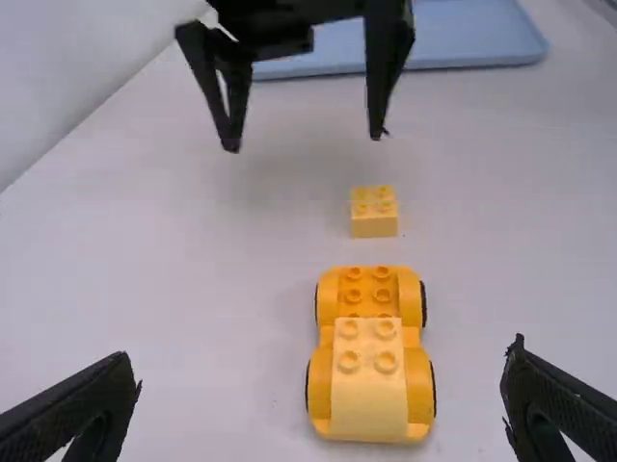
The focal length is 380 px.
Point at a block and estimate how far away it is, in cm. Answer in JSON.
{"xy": [374, 222], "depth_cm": 26.5}
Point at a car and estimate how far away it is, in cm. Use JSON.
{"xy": [370, 391], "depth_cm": 16.0}
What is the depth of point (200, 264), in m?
0.28
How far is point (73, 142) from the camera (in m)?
0.44
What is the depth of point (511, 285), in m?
0.23
